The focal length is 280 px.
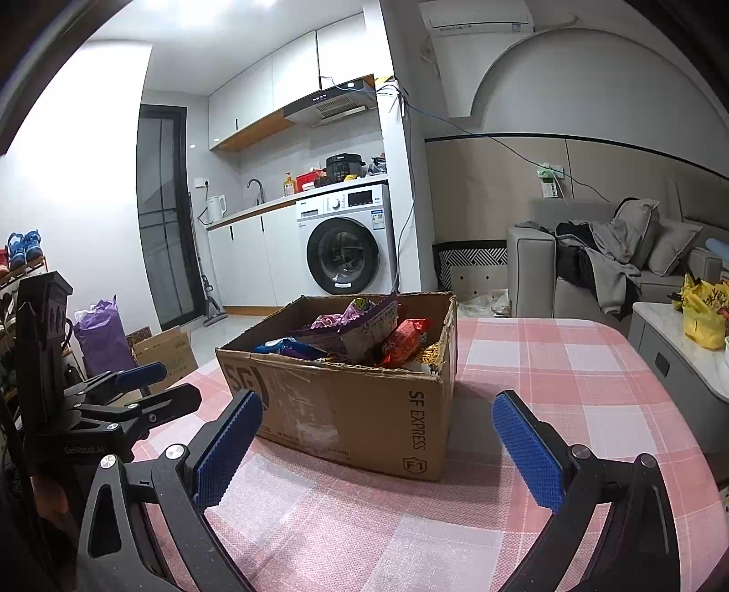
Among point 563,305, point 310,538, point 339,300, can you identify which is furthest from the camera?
point 563,305

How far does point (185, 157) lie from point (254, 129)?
0.787 meters

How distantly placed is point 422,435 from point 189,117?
3425mm

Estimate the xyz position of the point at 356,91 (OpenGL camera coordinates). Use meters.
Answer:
(-0.170, 1.755, -1.671)

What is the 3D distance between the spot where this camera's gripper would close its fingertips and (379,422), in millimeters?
88

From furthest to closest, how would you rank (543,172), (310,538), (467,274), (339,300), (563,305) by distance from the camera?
(467,274) → (543,172) → (563,305) → (339,300) → (310,538)

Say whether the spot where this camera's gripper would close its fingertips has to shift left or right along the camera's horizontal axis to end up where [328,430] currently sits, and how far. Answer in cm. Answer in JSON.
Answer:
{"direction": "left", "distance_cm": 4.5}

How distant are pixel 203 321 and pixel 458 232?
2.642 meters

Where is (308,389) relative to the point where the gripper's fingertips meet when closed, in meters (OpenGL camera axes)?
(-0.058, -0.023, -0.089)

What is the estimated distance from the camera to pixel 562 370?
1.119ft

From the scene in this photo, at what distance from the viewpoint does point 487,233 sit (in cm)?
208.2

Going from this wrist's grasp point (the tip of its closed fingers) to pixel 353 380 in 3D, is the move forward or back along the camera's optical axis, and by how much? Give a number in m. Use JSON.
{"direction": "forward", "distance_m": 0.068}

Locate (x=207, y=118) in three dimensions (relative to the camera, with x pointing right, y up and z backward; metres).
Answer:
(-1.890, 2.189, -2.079)

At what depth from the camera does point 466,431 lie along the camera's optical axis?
275mm

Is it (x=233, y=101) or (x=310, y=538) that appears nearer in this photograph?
(x=310, y=538)

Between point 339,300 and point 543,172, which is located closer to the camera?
point 339,300

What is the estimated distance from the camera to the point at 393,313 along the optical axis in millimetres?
258

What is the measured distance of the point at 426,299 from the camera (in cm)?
34.0

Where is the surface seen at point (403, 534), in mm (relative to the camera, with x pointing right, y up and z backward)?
(20, -170, -169)

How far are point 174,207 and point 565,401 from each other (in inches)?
123.02

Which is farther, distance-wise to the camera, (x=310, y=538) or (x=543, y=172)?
(x=543, y=172)

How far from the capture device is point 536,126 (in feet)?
5.431

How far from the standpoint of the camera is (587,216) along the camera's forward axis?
1.552 meters

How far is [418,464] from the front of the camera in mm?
211

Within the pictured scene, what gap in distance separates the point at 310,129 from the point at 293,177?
0.532 m

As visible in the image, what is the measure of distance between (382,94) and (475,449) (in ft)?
6.926

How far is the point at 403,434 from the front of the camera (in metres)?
0.202
